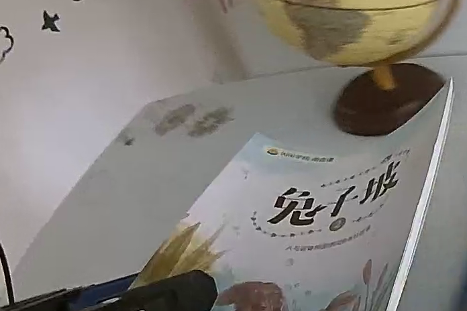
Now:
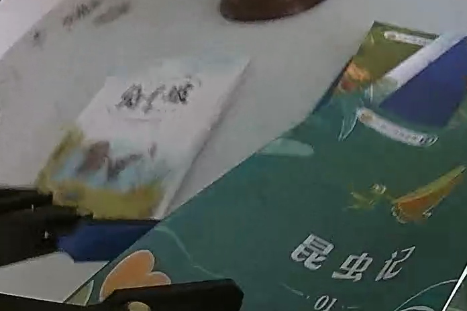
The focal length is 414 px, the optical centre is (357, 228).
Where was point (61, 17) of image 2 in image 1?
[152, 124]
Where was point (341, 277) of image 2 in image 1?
out of view
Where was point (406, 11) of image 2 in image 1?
out of view
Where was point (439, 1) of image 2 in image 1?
out of view
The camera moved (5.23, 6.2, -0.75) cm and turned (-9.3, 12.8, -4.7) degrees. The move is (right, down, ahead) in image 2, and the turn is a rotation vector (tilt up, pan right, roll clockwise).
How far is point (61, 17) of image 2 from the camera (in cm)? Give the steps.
In image 1: (152, 124)
Lens distortion: too large to triangulate
Depth by eye ≈ 53.8 cm
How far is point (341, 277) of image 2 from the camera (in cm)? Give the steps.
In image 1: out of view, so can't triangulate
Depth by eye ≈ 16.6 cm
